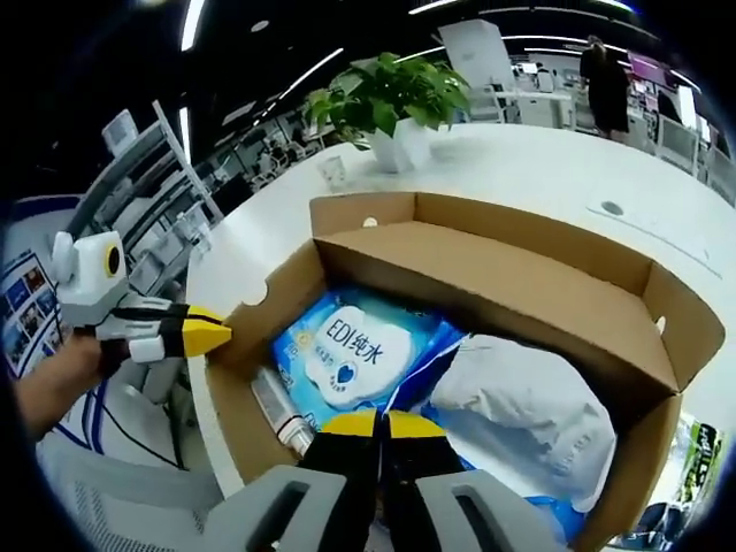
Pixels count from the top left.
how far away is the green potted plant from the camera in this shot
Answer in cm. 34.8 centimetres
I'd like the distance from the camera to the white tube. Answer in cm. 19.6 centimetres
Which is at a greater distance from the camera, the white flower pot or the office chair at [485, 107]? the office chair
